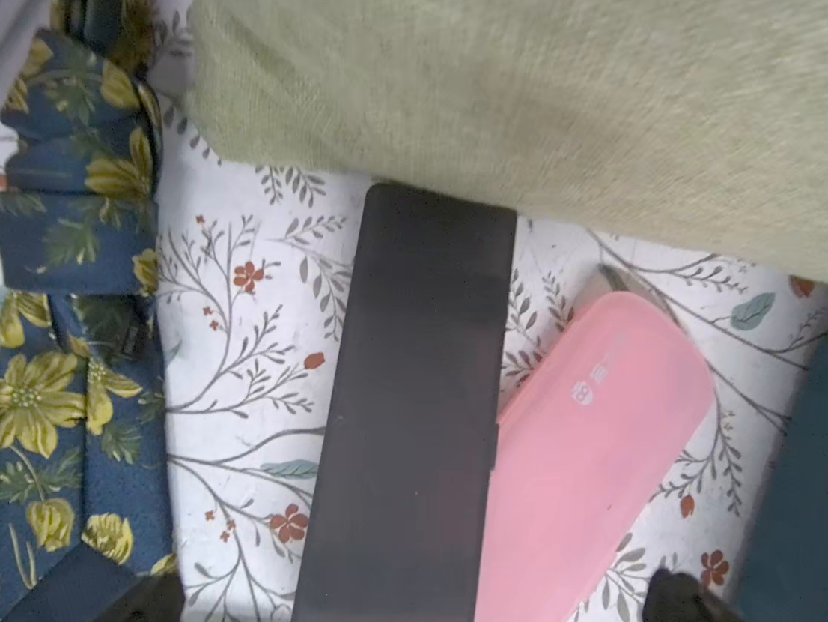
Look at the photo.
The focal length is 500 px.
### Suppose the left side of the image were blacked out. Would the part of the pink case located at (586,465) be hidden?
no

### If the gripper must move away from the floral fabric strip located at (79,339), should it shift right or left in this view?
right

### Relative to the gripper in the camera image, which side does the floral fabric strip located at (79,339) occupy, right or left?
left

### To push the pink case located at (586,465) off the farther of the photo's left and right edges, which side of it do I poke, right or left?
right

